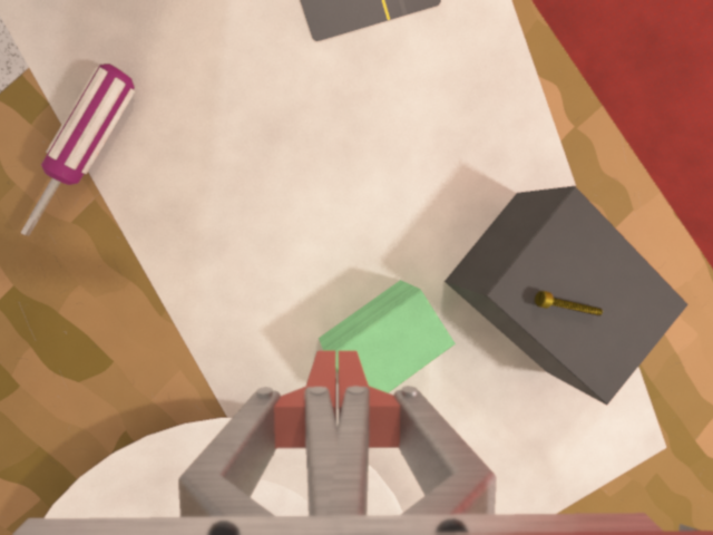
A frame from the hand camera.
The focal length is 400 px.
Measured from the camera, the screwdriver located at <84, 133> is 205 millimeters away.
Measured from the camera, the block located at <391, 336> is 231 millimeters away.
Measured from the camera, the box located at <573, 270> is 232 millimeters away.
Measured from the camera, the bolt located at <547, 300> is 220 millimeters away.
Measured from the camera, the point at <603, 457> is 320 millimeters away.
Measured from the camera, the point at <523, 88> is 273 millimeters away.
